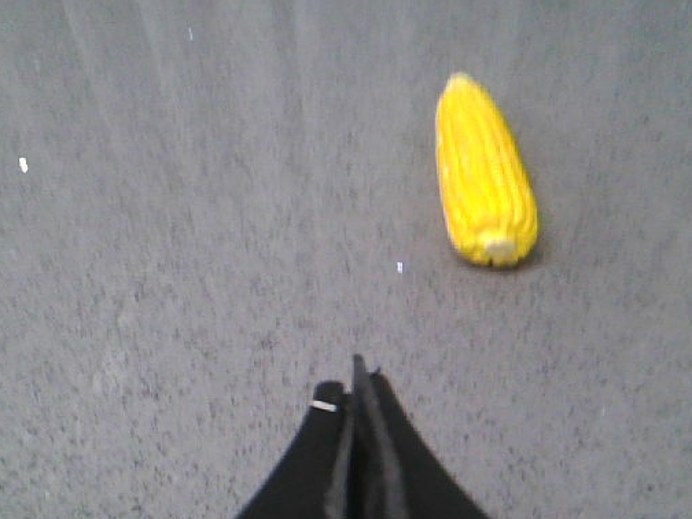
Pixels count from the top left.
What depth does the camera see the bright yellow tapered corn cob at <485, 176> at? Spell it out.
Three hundred eighty-eight millimetres.
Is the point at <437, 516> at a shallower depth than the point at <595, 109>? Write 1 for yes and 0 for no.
1
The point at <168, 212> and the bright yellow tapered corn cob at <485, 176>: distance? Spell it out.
Two hundred one millimetres.
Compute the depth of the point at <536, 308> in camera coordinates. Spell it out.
Three hundred seventy-six millimetres.
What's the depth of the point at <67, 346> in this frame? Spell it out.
Three hundred sixty-two millimetres.
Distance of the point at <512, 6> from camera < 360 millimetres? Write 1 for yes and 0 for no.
0
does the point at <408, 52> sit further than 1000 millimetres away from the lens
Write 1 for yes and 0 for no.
0
